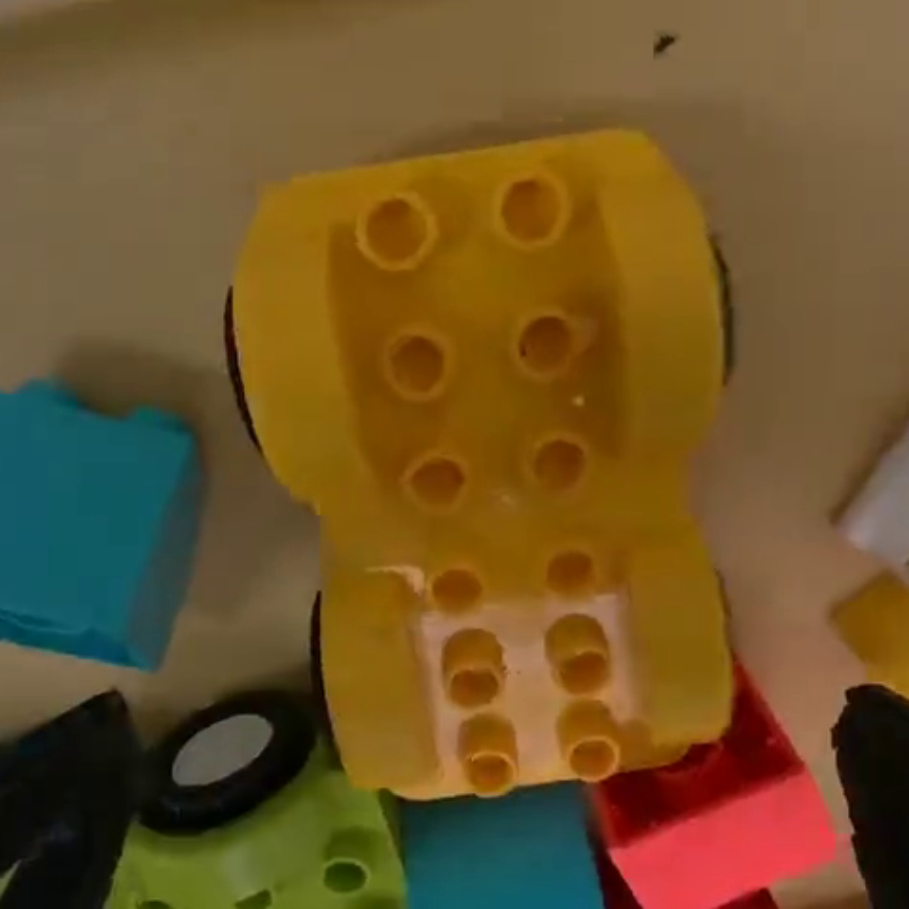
- Horizontally speaking, does the blue block located at 40,529 need to move left or right to be in the middle of the image?
= right
- When the yellow block located at 481,332 is moved to the blue block located at 40,529, does it go right or left in the photo?
= left
- With a forward move of 32 mm, do the fingertips end up beyond where they'd be level with the yellow block located at 481,332? Write 1 for yes and 0 for no.
= 1
- The direction from the blue block located at 40,529 to the yellow block located at 481,332 in the image: down or up?
= up
